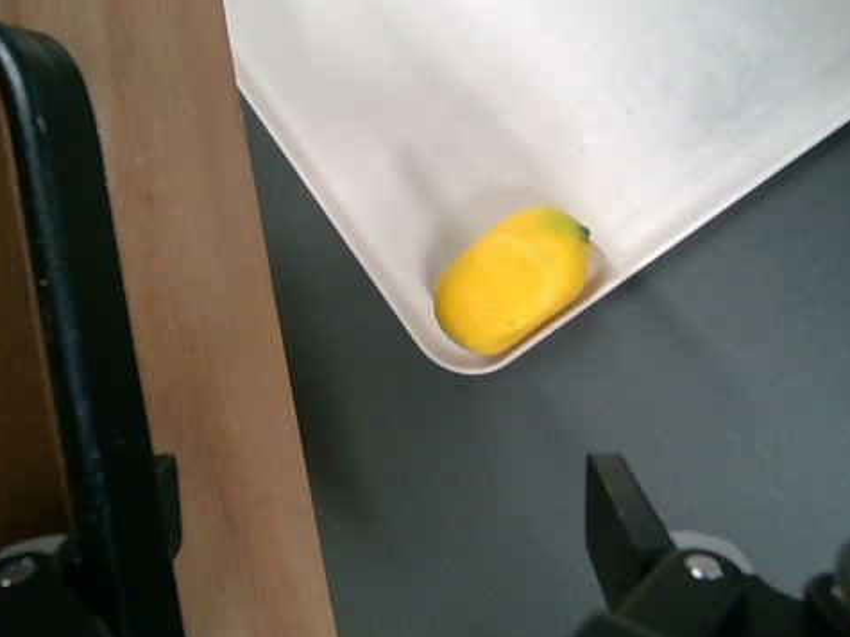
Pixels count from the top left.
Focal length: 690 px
### Suppose you tipped the photo onto its side so its top edge faced right. Which of the black handle located at (115,501) or the small yellow oval fruit located at (525,269) would sit nearer the right edge?
The small yellow oval fruit

### If you tore the picture into two strips with a vertical tear separating the small yellow oval fruit located at (525,269) from the black handle located at (115,501), which strip would the black handle located at (115,501) be on, the left or right strip?
Left

### Sorting detections by x descending, would the black handle located at (115,501) come after or before an object sitting exactly at the image centre?
After

### Suppose a cable pulls the small yellow oval fruit located at (525,269) and the black handle located at (115,501) toward the lens at the same speed. Does the black handle located at (115,501) arrive first?
Yes

